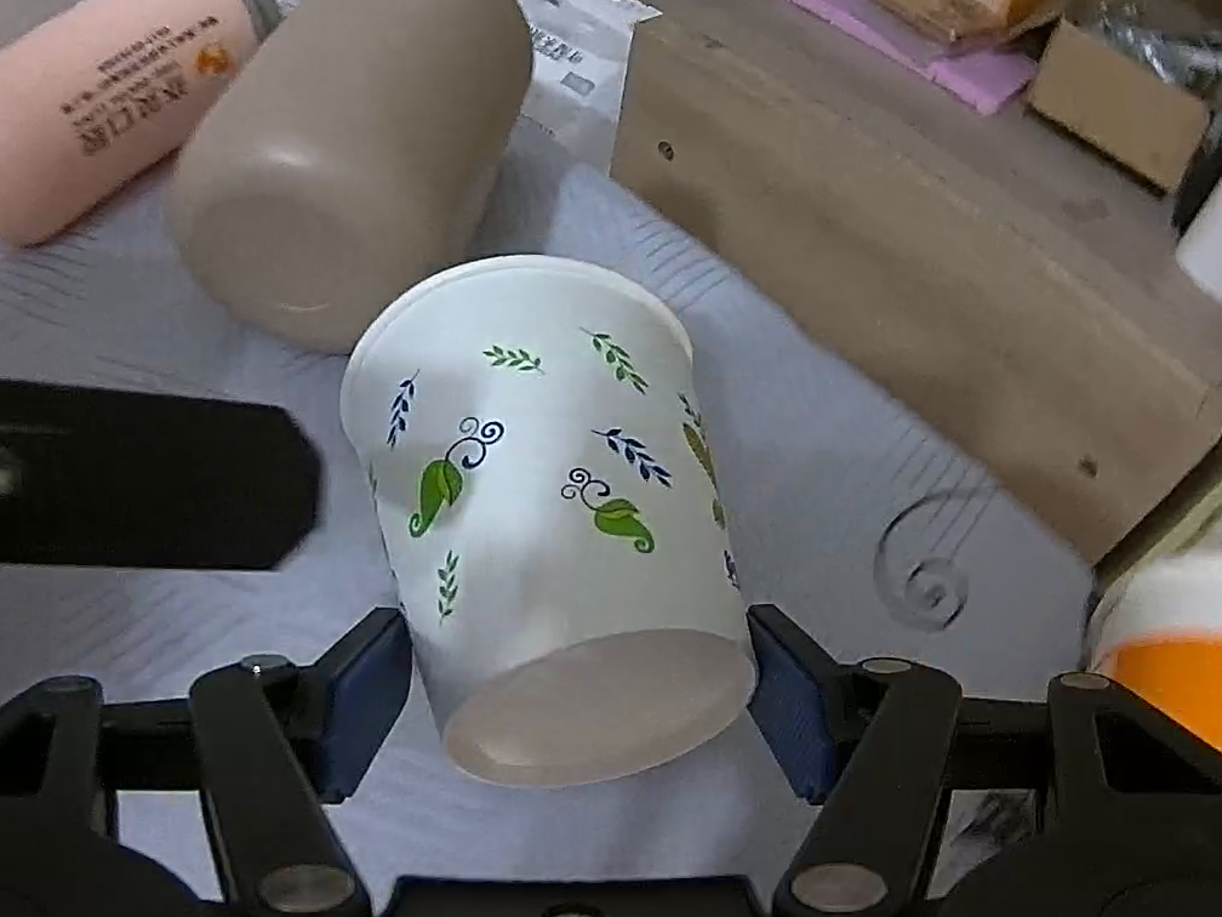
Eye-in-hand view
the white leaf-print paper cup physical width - 5.3 centimeters
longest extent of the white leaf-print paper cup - 8.9 centimeters
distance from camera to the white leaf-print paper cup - 13.7 centimeters
